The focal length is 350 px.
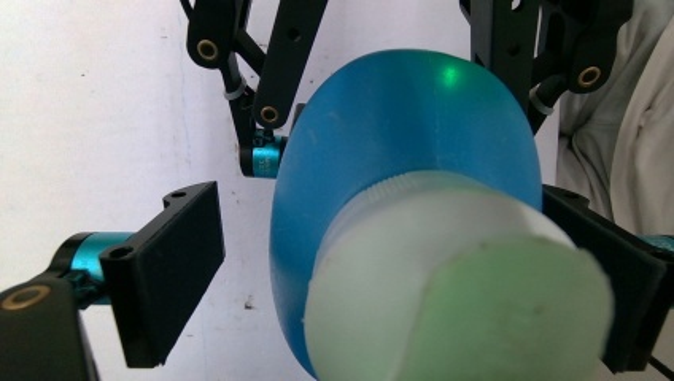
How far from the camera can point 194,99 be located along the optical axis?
10.69 inches

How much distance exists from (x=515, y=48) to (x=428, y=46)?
0.636ft

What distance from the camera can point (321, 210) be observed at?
0.077m

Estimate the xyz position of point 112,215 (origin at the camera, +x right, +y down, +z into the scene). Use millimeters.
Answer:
(-185, 20, 281)

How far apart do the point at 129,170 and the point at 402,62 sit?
28.0 cm

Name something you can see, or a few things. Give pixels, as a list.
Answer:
- pale cap (453,286)

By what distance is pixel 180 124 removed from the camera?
0.898 feet

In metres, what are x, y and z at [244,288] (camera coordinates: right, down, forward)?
(-0.078, 0.082, 0.288)

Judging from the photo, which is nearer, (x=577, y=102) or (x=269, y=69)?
(x=269, y=69)

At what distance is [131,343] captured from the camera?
70mm

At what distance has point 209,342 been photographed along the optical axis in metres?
0.293

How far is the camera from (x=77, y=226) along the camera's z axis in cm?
28.2

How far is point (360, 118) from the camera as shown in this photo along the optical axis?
0.061 m

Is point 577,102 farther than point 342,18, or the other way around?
point 577,102

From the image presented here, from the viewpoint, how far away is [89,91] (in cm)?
27.0

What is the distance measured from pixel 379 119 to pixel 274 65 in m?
0.048

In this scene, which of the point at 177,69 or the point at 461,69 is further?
the point at 177,69

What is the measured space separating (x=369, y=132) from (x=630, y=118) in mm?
424
